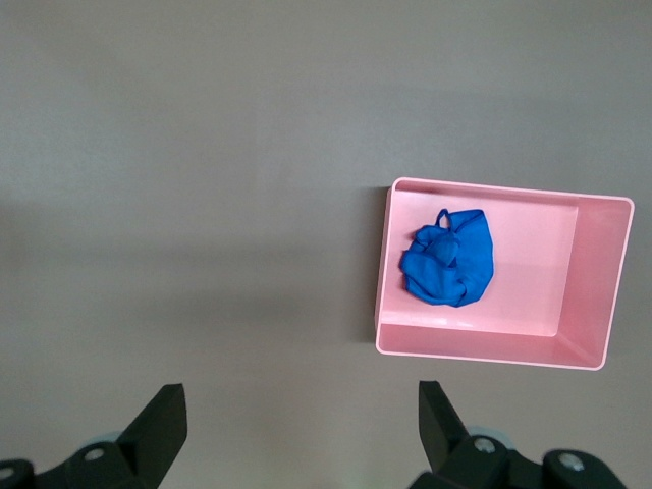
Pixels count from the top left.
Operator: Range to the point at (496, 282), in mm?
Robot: 635 millimeters
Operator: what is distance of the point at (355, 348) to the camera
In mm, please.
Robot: 653 millimeters
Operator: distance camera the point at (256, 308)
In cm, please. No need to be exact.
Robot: 64 centimeters
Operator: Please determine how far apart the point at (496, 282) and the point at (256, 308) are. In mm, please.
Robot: 392 millimeters
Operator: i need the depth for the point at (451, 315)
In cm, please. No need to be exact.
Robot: 64 centimeters
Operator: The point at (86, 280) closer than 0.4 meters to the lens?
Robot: no
